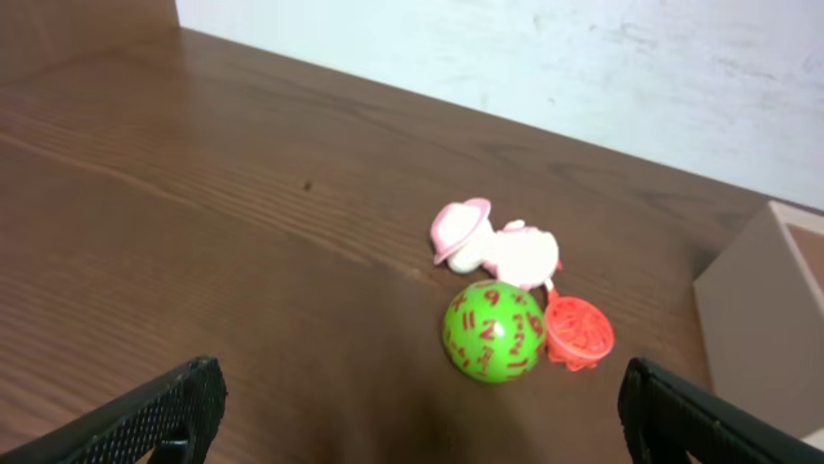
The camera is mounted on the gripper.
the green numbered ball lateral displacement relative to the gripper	right: 48 millimetres
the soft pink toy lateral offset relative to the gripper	right: 83 millimetres
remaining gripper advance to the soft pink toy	224 millimetres
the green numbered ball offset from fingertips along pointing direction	129 millimetres
